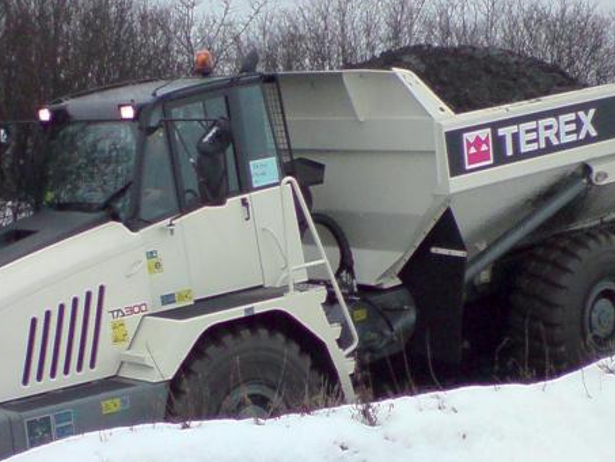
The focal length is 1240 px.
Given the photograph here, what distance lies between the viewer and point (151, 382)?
6.89 m

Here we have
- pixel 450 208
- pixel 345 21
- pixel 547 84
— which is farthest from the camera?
pixel 345 21

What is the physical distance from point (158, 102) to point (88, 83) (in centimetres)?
465

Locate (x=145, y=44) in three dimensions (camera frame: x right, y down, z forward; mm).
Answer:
(-1678, -1942, 12832)

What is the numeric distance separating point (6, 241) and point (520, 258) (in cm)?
406

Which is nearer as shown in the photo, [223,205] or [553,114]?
[223,205]

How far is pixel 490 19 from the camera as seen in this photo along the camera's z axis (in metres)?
23.7

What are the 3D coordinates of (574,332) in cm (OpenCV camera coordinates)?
(194, 74, 916)

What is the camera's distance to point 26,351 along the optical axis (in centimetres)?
669

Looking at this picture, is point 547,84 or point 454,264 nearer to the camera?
point 454,264

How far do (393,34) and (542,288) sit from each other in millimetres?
13715

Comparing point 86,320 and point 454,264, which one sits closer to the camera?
point 86,320

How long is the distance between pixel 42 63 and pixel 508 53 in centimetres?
420

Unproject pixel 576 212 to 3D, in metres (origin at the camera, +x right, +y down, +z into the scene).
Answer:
(2.05, -0.14, 9.66)

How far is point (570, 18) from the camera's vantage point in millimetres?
22646

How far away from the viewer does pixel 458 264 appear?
8686mm

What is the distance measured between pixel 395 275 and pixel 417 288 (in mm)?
209

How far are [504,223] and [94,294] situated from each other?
343cm

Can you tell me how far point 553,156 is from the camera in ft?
29.1

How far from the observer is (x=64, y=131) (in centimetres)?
777

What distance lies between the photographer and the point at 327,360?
7.85 metres

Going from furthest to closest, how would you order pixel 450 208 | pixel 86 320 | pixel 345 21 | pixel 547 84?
pixel 345 21
pixel 547 84
pixel 450 208
pixel 86 320

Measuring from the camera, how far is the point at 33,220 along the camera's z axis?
7612 millimetres
